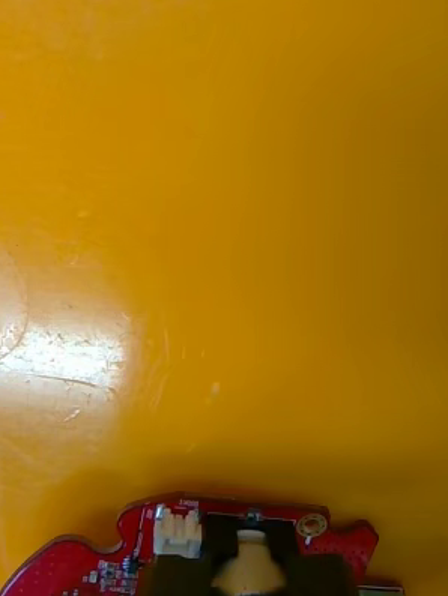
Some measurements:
How far is the surface at 272,71 from the surface at 430,512, in cm?
=> Roughly 8.9 centimetres
What is the depth value of the surface at 438,156, in cm?
=> Roughly 8.1 centimetres
What is the Euclidean distance between the surface at 233,263 and the surface at 154,207, in cm?
=> Roughly 1.5 centimetres
Please identify which of the surface at 154,207 and the surface at 430,512 is nearest the camera.
=> The surface at 154,207
Would you say the surface at 272,71 or the surface at 149,505 is farther from the camera?
=> The surface at 149,505
The surface at 160,203 is how far from the camera, in cm?
=> Roughly 8.8 centimetres
Can you tell how far the surface at 233,263 is from the camera, in cm?
=> Roughly 9.2 centimetres
Estimate the real-world distance between the surface at 438,156 and the surface at 149,505. (Unit: cm)
=> Roughly 8.3 centimetres
